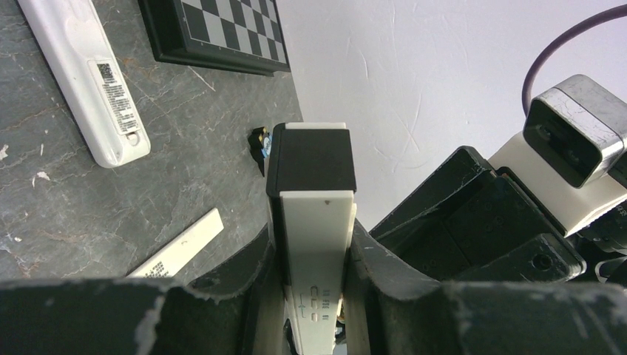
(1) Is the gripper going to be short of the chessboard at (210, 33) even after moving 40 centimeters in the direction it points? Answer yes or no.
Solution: No
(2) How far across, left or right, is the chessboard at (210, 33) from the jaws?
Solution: Left by 11.7 centimeters
